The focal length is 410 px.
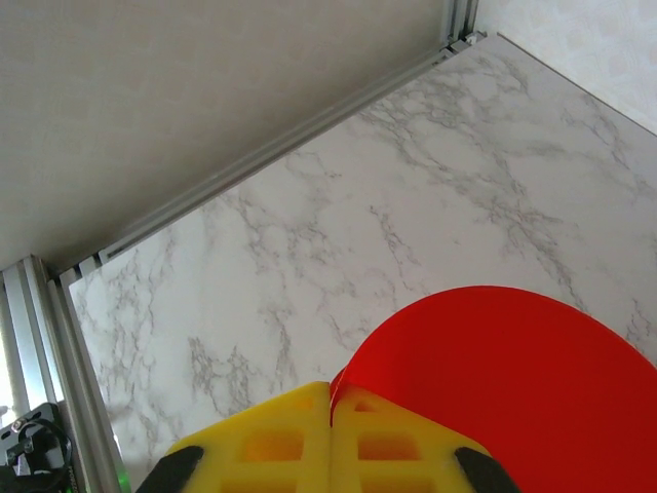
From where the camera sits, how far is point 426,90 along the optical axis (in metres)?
0.574

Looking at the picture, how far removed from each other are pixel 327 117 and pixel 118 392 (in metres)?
0.458

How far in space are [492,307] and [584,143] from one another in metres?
0.508

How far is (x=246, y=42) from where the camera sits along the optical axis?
1.611 feet

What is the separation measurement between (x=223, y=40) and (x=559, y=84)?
1.453 feet

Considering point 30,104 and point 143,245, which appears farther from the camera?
point 143,245

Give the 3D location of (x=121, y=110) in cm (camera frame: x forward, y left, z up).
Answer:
(46.7, 24.1, 16.2)

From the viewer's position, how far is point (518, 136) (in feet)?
1.684

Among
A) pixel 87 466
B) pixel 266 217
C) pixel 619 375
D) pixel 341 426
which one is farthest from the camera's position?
pixel 266 217

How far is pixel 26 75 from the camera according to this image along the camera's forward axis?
38.8 centimetres

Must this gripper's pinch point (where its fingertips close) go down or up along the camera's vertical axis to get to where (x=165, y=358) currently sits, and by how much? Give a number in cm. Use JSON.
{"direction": "down", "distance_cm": 8.6}

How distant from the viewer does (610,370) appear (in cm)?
9.4

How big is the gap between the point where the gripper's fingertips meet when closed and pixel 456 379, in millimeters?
32

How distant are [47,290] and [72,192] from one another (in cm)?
13.7

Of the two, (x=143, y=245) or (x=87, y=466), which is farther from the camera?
(x=143, y=245)

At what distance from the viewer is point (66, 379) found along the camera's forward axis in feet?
1.500

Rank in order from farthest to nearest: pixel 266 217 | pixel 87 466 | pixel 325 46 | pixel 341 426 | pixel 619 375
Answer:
pixel 325 46 > pixel 266 217 > pixel 87 466 > pixel 619 375 > pixel 341 426

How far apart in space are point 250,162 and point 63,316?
31.8 cm

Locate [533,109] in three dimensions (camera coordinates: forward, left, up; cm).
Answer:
(52.9, -27.1, 18.6)

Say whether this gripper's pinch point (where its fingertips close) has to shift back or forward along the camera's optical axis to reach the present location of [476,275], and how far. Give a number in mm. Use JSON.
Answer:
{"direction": "forward", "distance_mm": 345}

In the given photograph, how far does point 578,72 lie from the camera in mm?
527

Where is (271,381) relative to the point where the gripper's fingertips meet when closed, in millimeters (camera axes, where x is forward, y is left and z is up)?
(327, 60, -101)

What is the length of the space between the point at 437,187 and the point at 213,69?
312 millimetres

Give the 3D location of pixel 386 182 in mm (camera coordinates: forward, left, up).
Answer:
(513, -74, 86)

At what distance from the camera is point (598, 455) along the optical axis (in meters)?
0.096

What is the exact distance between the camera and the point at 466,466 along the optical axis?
0.195 ft
